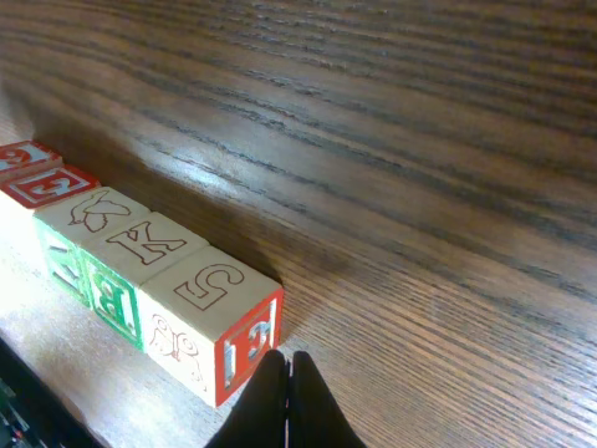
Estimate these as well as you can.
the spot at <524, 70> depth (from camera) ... 67 millimeters
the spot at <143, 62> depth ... 121 millimeters
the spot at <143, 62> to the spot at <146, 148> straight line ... 29 millimeters
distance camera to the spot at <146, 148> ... 137 millimeters
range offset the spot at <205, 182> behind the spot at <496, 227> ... 45 millimeters
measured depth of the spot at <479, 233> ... 82 millimeters
